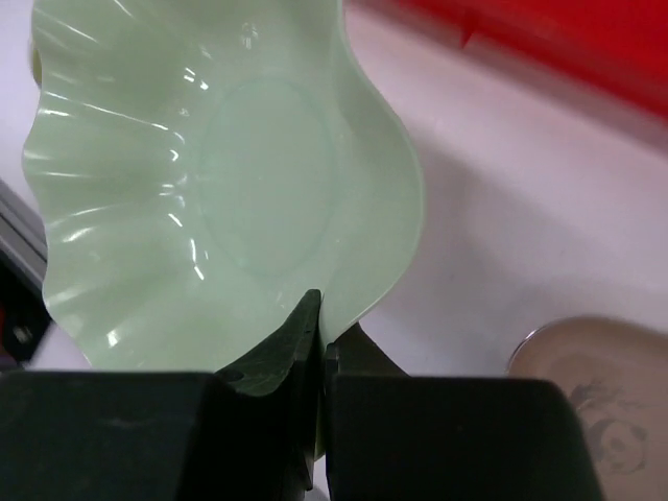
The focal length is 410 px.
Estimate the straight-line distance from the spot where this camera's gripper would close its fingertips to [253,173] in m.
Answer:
0.09

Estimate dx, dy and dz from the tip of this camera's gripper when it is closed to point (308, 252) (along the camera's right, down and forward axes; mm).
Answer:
(-10, -17, 41)

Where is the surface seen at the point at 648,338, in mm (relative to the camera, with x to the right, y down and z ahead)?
(186, 56, 247)

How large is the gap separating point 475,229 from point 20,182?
0.44m

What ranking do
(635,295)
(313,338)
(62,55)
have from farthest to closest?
(635,295), (62,55), (313,338)

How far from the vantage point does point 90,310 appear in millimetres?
197

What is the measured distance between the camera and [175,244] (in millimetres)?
219

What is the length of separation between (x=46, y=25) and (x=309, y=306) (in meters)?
0.18

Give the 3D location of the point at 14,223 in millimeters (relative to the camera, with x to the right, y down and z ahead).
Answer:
(-337, -24, 414)

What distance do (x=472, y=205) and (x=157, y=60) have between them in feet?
0.68

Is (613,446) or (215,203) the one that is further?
(613,446)

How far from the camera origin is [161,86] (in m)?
0.21

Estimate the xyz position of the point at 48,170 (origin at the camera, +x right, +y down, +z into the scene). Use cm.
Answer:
(-14.3, -3.7, 19.7)

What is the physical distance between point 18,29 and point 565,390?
1.916ft

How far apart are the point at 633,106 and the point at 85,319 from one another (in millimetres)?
332

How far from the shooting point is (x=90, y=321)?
0.20 metres

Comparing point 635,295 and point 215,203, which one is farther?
point 635,295

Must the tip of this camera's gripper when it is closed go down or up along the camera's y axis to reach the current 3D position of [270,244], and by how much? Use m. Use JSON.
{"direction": "up", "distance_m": 0.020}

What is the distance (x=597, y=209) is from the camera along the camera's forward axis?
256 mm

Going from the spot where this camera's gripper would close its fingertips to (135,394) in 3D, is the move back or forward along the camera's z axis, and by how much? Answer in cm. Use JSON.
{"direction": "back", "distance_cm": 11.7}

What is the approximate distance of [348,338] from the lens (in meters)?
0.10

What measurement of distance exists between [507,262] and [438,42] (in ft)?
0.53

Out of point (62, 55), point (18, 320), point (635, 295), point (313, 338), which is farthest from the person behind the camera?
point (18, 320)

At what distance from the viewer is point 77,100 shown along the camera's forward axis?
0.20m

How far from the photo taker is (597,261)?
0.26 meters

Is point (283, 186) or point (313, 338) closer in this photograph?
point (313, 338)

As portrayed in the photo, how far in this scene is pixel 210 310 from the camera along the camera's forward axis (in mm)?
208
